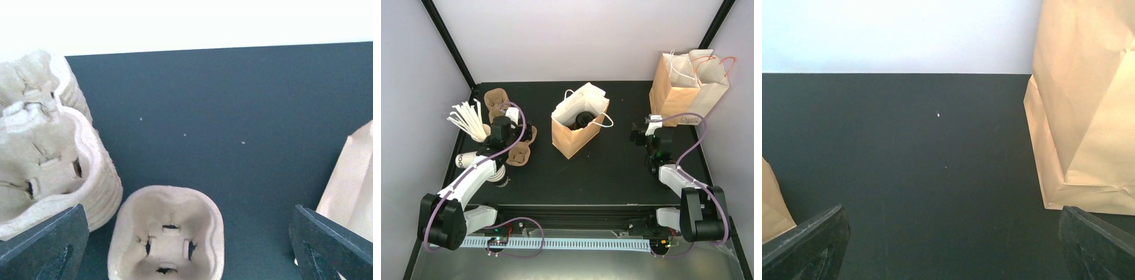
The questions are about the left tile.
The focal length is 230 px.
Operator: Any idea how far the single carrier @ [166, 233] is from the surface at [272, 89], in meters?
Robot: Approx. 0.308 m
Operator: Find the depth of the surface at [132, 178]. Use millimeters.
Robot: Approx. 302 mm
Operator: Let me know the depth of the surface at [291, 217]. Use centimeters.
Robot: Approx. 27.6 cm
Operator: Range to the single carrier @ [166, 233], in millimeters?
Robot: Approx. 255 mm
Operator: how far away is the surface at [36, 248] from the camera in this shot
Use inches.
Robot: Approx. 2.6 in
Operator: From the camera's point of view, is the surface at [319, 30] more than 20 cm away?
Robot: Yes
